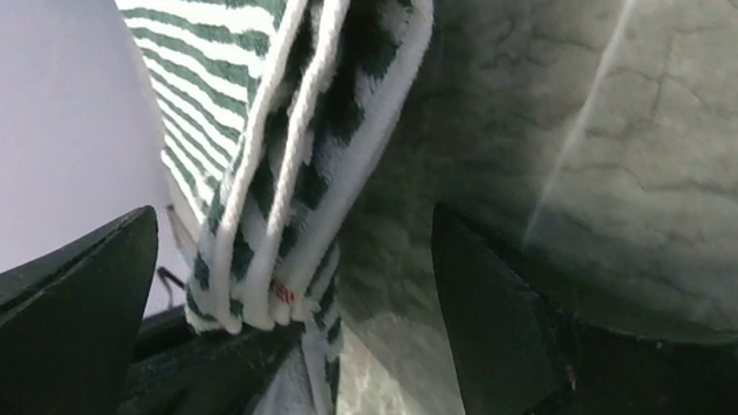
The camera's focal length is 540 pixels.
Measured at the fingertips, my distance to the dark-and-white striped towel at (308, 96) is 55 mm.
